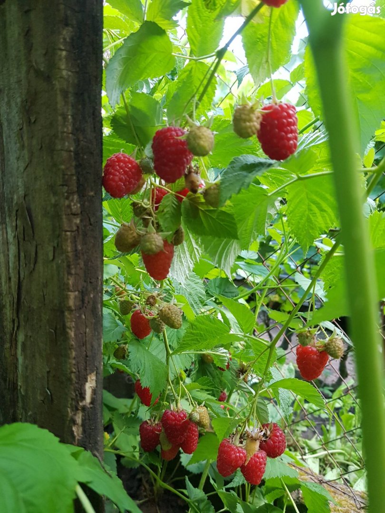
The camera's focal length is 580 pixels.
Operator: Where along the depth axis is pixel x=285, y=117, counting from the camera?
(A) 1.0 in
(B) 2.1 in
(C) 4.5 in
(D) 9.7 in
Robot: (D)
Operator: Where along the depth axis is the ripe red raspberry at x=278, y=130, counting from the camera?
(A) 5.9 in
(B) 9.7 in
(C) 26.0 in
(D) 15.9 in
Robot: (B)
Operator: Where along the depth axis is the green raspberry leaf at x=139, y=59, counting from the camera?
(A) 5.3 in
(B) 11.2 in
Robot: (B)
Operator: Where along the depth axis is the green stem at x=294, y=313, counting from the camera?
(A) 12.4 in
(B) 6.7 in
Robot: (A)
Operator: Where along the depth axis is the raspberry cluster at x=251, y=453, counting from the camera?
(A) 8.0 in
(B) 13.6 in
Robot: (B)
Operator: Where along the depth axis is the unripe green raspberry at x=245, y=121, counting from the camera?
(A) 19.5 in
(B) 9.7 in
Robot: (B)
